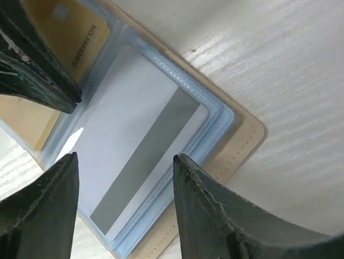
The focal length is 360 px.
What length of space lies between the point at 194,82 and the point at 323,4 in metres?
0.058

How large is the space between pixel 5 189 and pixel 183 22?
158 millimetres

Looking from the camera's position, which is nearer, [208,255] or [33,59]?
[208,255]

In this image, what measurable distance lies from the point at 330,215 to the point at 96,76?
0.121 meters

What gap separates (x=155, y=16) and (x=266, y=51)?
5.5cm

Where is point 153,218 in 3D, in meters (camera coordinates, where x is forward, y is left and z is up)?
(0.175, 0.009, -0.042)

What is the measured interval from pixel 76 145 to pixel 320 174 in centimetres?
11.7

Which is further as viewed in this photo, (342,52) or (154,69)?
(154,69)

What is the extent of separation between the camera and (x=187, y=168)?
0.403ft

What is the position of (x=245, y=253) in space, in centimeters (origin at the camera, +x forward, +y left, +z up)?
(6.0, -1.1, -1.9)

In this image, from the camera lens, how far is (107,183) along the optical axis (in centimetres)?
18.3

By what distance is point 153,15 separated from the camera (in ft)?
0.569

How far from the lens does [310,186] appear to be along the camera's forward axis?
0.151 m

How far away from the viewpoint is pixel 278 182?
0.156 meters

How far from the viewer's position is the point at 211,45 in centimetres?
16.3

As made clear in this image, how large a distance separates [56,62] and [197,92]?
66 mm

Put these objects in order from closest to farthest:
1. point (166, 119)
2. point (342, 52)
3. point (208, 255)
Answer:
1. point (208, 255)
2. point (342, 52)
3. point (166, 119)

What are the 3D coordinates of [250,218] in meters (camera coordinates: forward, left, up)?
(0.086, -0.017, -0.020)

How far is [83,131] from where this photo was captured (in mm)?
189

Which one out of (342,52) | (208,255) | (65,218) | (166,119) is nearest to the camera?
(208,255)

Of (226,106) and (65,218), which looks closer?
(65,218)

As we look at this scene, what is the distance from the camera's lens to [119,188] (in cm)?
18.0

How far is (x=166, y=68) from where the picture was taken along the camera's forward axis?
0.166m
